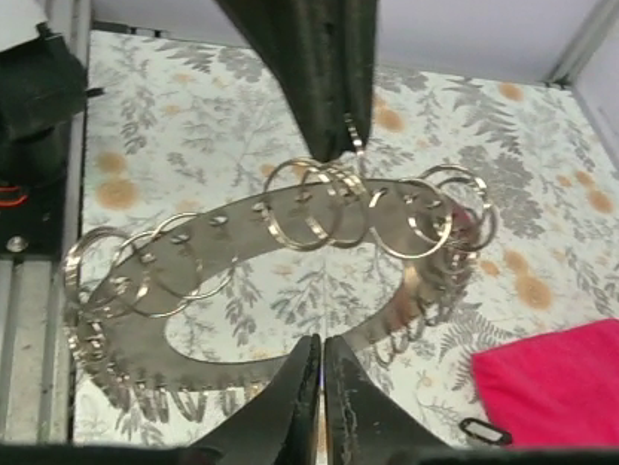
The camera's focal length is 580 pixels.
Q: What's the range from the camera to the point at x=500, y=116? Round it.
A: about 82 cm
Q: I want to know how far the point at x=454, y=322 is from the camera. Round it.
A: about 58 cm
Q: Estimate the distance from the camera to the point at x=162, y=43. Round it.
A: about 72 cm
